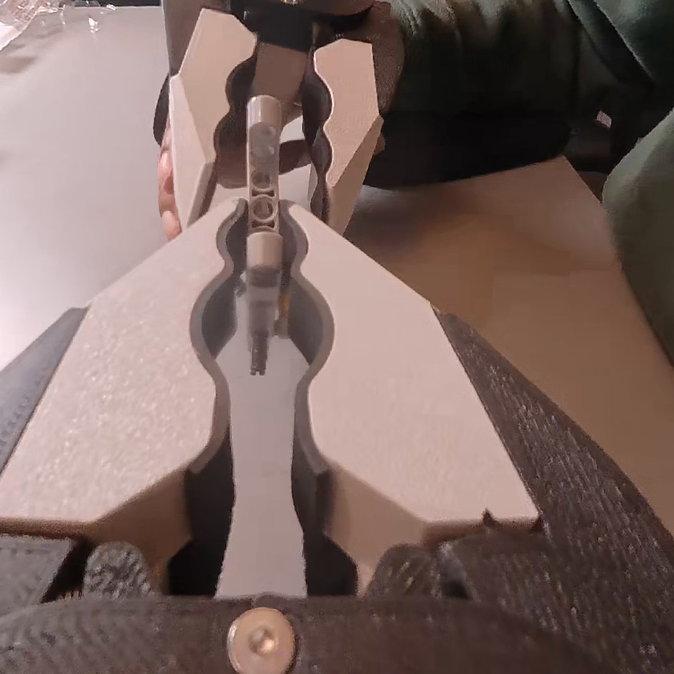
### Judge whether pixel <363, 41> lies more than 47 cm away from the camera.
Nope

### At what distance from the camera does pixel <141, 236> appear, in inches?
Its depth is about 12 in.

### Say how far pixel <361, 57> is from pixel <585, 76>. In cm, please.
Just about 24 cm.

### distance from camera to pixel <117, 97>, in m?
Around 0.43 m.

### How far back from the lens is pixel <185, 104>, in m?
Close to 0.18 m.

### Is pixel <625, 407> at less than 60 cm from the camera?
Yep

